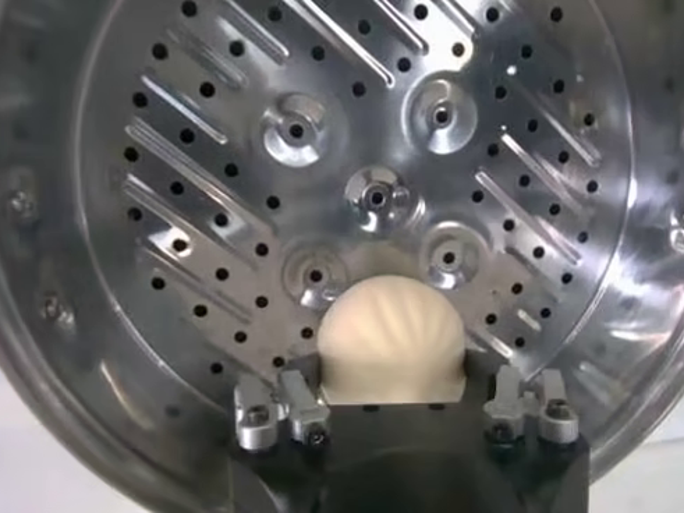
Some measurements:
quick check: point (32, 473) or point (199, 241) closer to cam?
Point (199, 241).
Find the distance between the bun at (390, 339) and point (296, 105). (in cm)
Around 12.1 centimetres.
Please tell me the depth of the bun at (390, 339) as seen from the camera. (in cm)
Around 22.5 centimetres.
